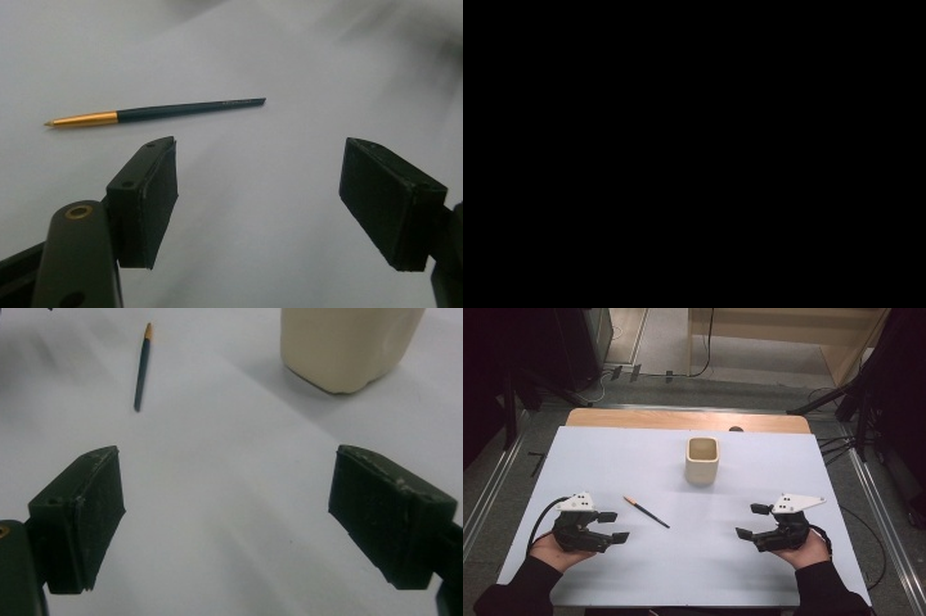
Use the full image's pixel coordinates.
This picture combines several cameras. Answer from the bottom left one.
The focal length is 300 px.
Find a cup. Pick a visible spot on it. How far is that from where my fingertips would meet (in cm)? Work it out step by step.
Where the fingertips would meet: at (229, 489), depth ≈ 11.2 cm
Cup: at (347, 346), depth ≈ 20.2 cm
Ahead = object depth − fingertip depth = 20.2 − 11.2 = 9.0 cm
Right of the fingertips ≈ 8.8 cm
Down from the fingertips ≈ -9.3 cm
Distance = √(ahead² + right² + down²) = √(9.0² + 8.8² + (-9.3)²) = 15.7 cm
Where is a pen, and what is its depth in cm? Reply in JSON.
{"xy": [143, 366], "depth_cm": 30.0}
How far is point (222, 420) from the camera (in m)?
0.24
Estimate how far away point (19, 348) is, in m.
0.37
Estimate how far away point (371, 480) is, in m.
0.08
